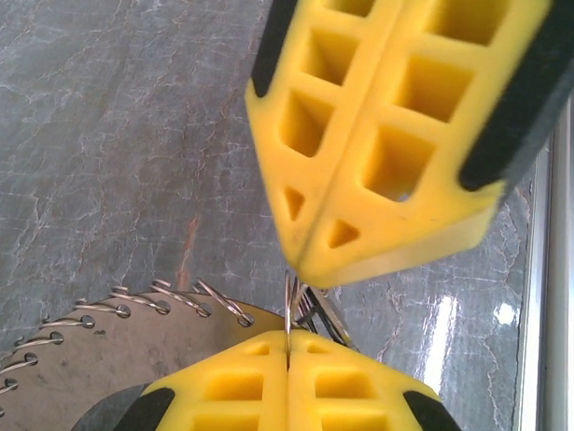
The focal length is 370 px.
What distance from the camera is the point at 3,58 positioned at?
268 mm

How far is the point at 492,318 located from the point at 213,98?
22.8cm

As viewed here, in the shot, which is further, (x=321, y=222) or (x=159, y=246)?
(x=159, y=246)

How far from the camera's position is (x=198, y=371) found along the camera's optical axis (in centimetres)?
7.0

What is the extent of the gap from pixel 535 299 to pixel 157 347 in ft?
0.691

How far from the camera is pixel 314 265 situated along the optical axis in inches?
2.72

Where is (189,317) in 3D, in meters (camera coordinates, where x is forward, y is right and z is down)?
(0.096, -0.026, 0.027)

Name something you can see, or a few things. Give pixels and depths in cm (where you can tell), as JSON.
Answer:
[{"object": "keyring", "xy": [129, 348]}, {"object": "counter", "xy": [101, 128], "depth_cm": 24.3}]

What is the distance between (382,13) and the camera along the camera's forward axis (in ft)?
0.191

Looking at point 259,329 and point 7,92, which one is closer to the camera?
point 259,329

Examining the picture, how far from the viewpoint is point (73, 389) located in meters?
0.104

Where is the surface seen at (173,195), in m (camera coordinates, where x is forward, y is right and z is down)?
(0.222, -0.069, -0.012)

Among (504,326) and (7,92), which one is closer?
(504,326)

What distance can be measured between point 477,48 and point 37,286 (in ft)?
0.709

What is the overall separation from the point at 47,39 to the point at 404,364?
34.1cm

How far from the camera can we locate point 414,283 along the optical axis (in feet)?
0.684

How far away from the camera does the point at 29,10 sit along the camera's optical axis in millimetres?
298

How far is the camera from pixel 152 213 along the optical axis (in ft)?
0.706
